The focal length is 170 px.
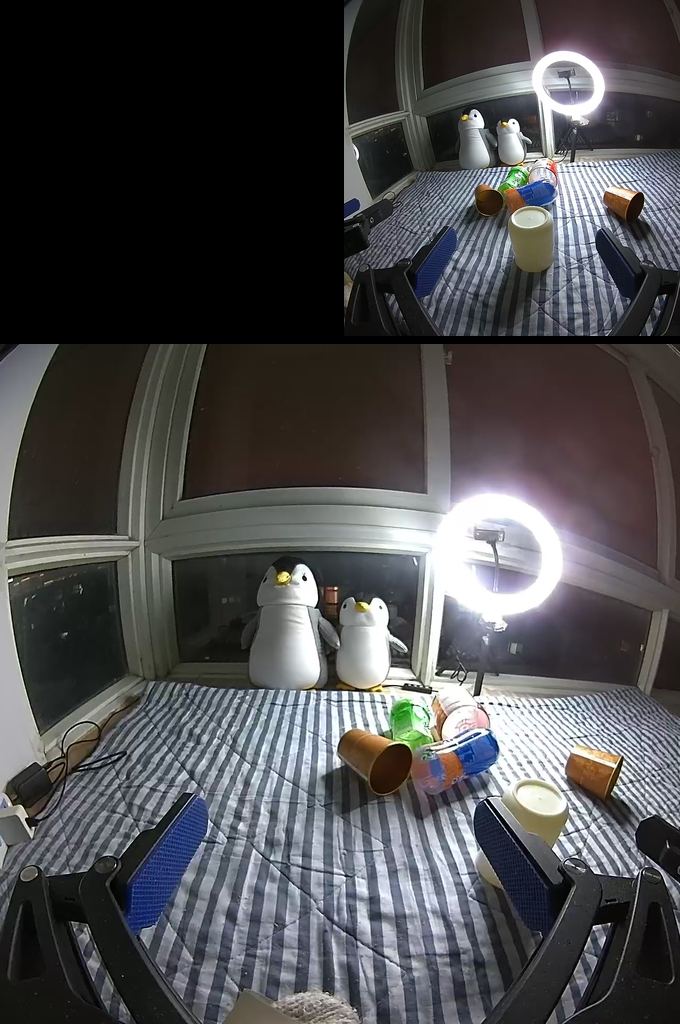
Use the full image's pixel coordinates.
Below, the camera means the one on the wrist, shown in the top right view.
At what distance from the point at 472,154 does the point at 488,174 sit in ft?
0.417

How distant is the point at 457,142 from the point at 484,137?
160 millimetres

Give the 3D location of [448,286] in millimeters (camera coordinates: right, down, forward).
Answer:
(-120, 208, 227)

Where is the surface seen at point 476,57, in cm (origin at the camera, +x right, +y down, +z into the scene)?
(-18.2, -53.0, 66.6)

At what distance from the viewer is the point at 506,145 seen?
719 millimetres

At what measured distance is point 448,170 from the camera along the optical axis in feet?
2.839

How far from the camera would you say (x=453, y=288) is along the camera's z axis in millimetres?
225

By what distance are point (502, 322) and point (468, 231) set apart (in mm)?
238

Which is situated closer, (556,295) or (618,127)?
(556,295)

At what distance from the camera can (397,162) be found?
0.780 meters

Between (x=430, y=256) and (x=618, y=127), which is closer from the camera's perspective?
(x=430, y=256)

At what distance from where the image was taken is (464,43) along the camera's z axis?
25.36 inches

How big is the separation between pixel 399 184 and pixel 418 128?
0.334 m

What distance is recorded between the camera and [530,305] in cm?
18.5

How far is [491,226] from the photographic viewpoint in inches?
14.93

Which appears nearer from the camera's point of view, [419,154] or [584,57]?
[584,57]

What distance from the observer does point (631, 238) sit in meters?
0.250
